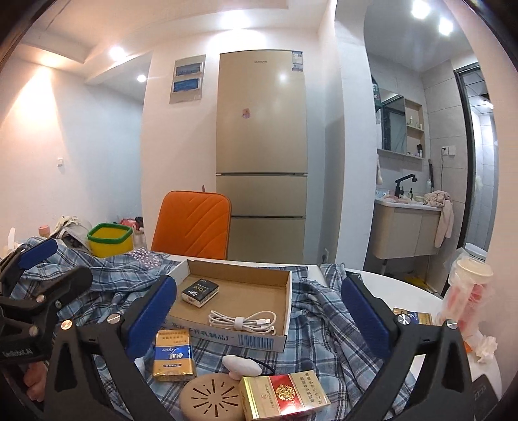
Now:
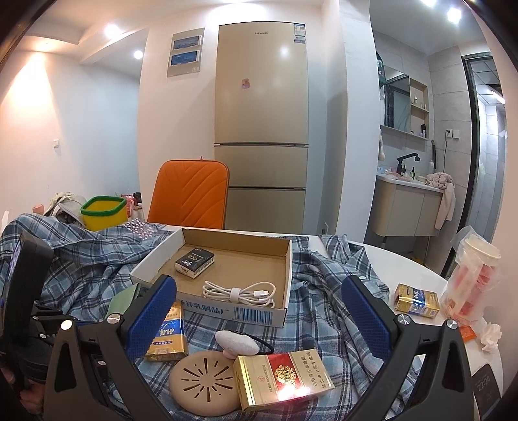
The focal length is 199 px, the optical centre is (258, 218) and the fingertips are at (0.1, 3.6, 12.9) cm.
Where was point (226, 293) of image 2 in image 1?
[230, 321]
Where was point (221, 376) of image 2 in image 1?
[228, 395]
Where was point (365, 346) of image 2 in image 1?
[359, 366]
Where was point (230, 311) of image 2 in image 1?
[234, 338]
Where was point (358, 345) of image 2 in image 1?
[353, 366]
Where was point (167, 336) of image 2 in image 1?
[177, 360]
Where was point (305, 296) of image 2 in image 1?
[304, 323]
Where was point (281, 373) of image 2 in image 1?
[282, 392]
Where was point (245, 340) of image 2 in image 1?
[249, 363]
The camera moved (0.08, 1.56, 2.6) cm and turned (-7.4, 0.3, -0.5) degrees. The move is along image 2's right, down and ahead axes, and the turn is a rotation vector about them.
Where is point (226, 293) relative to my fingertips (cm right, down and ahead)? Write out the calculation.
Same point in image 1: (230, 321)
Lens distortion: too large to triangulate
Depth ≈ 27.0 cm
Right of the camera ≈ -4.7 cm
Down from the camera ≈ 10.7 cm
From the fingertips = (right, down, depth) − fingertips = (-4.7, 10.7, 27.0) − (0.1, 3.6, 12.9) = (-4.8, 7.1, 14.1) cm
Is that point where the fingertips would close? no
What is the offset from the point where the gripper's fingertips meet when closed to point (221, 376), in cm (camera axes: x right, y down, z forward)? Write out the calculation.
Same point in image 1: (228, 395)
Lens distortion: too large to triangulate
Depth ≈ 15.0 cm
Right of the camera ≈ -3.7 cm
Down from the camera ≈ 15.8 cm
From the fingertips = (right, down, depth) − fingertips = (-3.7, 15.8, 15.0) − (0.1, 3.6, 12.9) = (-3.8, 12.2, 2.1) cm
Is that point where the fingertips would close? no
